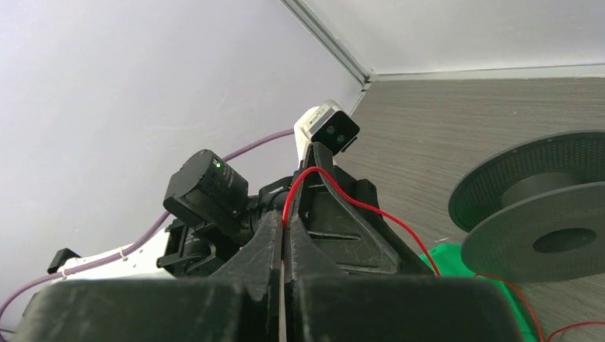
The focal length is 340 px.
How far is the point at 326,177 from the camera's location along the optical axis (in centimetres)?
27.0

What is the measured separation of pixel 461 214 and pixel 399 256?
0.244 meters

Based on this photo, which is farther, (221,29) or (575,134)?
(221,29)

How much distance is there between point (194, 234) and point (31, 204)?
60.2 cm

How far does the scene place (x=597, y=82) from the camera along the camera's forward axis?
1.713 feet

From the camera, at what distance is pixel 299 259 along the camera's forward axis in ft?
0.298

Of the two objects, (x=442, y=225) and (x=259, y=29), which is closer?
(x=442, y=225)

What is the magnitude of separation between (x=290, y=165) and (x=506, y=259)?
2.165ft

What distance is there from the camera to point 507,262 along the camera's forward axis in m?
0.391

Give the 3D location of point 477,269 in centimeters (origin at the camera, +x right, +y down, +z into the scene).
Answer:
(21.2, 11.9, 40.8)

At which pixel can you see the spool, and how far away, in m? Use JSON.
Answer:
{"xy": [557, 204], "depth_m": 0.307}

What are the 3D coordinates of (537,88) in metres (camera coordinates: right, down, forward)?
(0.402, -0.141, 0.587)

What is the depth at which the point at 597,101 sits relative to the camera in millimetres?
507

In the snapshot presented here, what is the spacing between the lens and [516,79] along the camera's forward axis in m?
0.627

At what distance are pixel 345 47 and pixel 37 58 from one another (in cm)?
72.5

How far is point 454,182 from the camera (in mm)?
604

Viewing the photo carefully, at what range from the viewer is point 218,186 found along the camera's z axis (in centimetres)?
29.9

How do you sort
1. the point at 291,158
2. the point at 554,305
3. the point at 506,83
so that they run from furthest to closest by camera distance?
the point at 291,158, the point at 506,83, the point at 554,305
